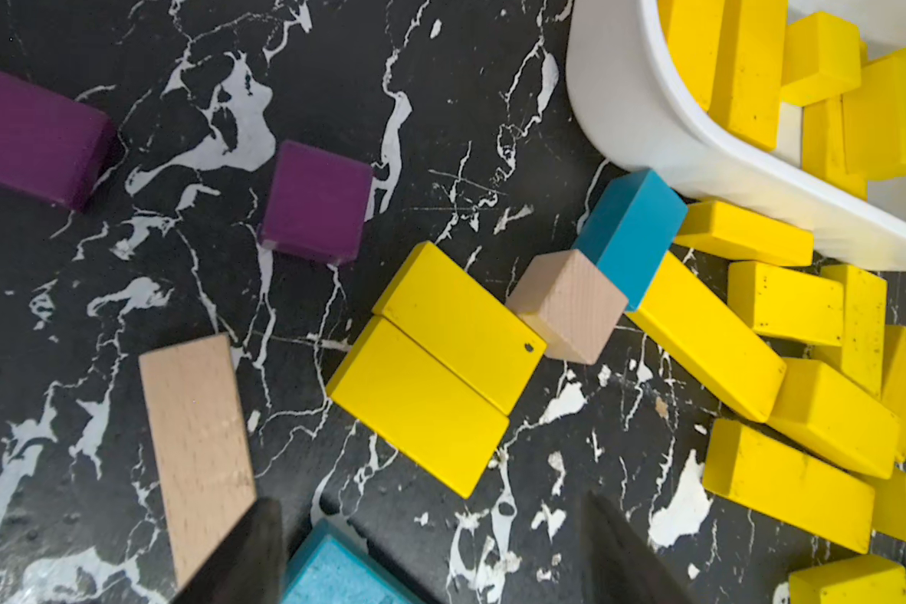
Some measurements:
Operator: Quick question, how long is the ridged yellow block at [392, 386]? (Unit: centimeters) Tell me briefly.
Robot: 6.1 cm or so.
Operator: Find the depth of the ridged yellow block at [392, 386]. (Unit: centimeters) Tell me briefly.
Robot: 17.3 cm or so.
